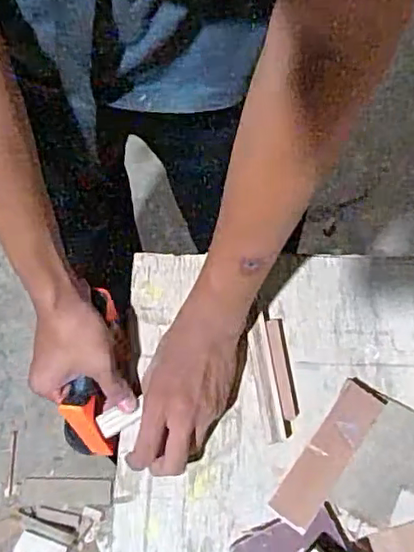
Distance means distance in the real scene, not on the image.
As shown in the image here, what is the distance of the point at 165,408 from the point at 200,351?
0.056 m

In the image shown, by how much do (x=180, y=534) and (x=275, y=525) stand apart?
0.086 metres

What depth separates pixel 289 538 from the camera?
0.486 metres

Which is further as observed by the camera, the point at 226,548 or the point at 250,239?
the point at 226,548

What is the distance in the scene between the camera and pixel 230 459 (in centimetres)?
53.1

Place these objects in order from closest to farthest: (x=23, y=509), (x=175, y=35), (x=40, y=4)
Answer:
(x=40, y=4) → (x=175, y=35) → (x=23, y=509)

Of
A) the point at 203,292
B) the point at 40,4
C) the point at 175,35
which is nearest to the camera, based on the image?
the point at 40,4

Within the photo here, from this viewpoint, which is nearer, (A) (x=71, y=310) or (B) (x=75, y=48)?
(B) (x=75, y=48)

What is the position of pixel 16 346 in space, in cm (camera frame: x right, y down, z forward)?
(-42.5, 15.9, 130.8)

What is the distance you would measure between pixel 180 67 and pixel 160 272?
8.38 inches

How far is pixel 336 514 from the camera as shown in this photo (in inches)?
19.84

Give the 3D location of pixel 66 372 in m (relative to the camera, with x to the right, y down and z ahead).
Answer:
(-0.121, 0.084, 0.502)

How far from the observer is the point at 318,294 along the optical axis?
595mm

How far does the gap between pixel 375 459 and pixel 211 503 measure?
15.4cm

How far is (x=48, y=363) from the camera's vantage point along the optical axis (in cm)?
50.4

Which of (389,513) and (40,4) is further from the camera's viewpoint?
(389,513)

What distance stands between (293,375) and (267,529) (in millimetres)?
145

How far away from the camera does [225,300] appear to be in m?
0.473

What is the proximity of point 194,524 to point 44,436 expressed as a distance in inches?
31.63

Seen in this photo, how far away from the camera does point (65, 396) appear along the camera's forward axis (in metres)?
0.513

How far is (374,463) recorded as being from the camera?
51.4cm

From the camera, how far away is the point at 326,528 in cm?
49.5

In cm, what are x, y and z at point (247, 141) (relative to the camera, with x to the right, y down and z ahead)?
(2.7, -8.8, 39.7)
